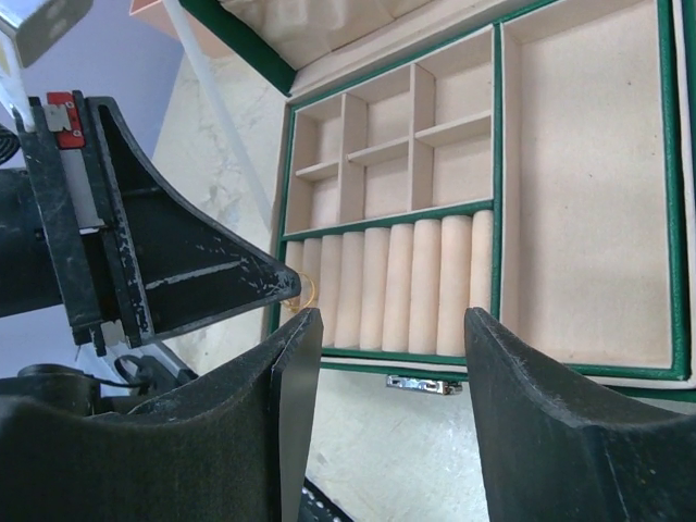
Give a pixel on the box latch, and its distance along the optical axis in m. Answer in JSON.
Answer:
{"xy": [423, 383], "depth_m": 0.204}

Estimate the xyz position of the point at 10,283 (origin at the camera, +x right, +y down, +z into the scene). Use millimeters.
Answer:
(-120, 8, 181)

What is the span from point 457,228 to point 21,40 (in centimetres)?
17.7

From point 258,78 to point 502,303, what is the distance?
376 millimetres

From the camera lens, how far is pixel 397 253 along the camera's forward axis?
0.754 ft

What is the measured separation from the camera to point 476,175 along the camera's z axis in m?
0.222

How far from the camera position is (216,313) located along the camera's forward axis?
224 mm

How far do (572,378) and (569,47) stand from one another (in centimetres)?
17.1

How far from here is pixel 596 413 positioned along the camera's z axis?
6.4 cm

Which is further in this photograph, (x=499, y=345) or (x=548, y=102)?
(x=548, y=102)

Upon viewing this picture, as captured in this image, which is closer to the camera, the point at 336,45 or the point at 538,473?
the point at 538,473

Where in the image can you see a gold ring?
(308,290)

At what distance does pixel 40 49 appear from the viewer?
7.71 inches

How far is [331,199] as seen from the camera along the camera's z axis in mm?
296

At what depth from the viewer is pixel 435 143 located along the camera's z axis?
0.774 ft

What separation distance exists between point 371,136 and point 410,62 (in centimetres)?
5.0

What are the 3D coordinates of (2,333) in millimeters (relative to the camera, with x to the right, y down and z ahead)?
(-414, 88, 609)

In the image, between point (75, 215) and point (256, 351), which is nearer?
point (256, 351)

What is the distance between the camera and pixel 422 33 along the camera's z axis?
9.29 inches
